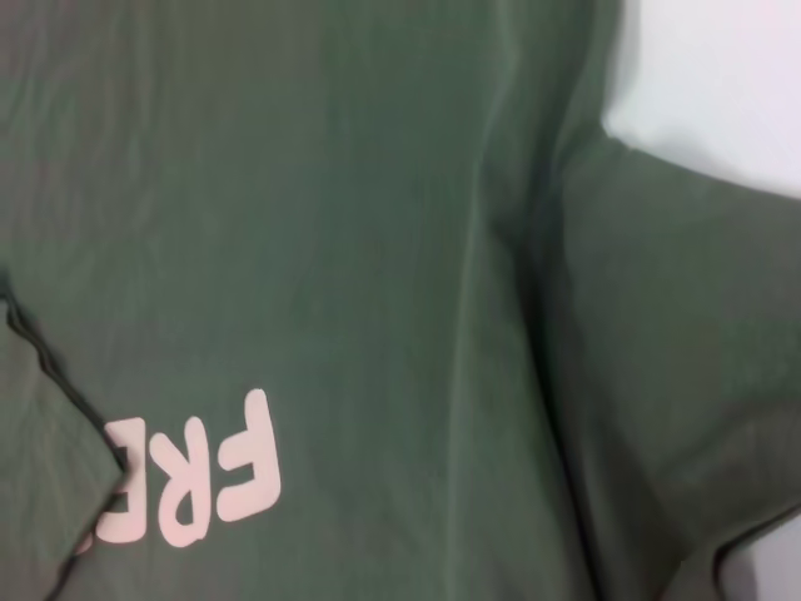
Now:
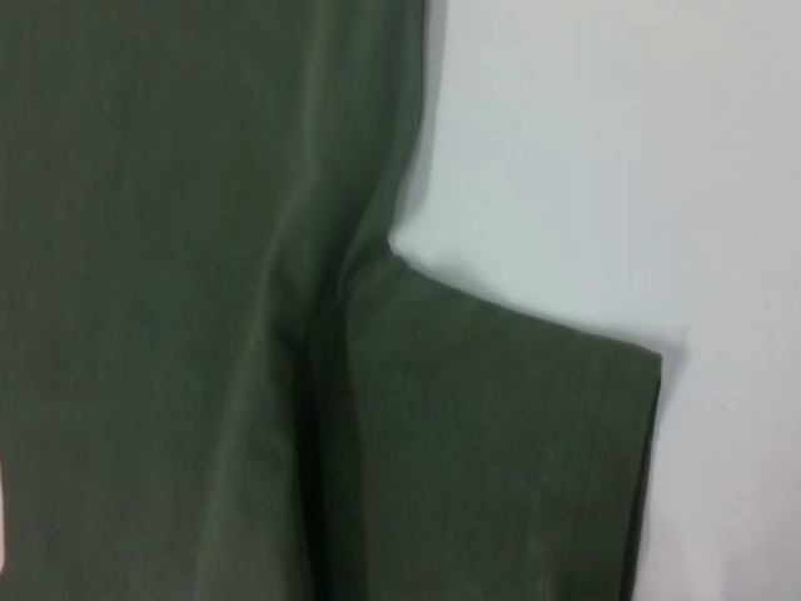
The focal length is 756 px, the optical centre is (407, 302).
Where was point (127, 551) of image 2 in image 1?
[380, 458]
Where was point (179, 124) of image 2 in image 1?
[380, 59]
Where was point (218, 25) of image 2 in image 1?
out of view
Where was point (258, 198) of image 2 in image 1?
[461, 111]
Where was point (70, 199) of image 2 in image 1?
[293, 150]
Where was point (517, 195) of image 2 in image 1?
[742, 46]
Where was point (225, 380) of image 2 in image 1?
[451, 290]
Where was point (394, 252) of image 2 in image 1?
[609, 134]
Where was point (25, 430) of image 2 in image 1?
[281, 360]
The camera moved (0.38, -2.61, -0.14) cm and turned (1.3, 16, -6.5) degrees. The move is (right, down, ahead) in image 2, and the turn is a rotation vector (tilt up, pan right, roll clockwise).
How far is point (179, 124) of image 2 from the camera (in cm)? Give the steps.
In image 1: (380, 59)
Lens distortion: small
Corrected for the turn = (380, 59) rotated by (-1.3, -16, 6.5) degrees = (191, 53)
Shift in y = 53 - 124 = -71 px
Pixels from centre = 53 - 302 = -249 px
Depth = (focal length × move down - pixels from centre × move ahead) / shift = (756 × (-2.61) - (-249) × (-0.14)) / (-71) = (-1973.16 - 34.86) / (-71) = -2008.02 / (-71) = 28.3 cm
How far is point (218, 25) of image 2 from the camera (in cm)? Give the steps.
In image 1: out of view, so can't triangulate
Depth by eye ≈ 29.2 cm
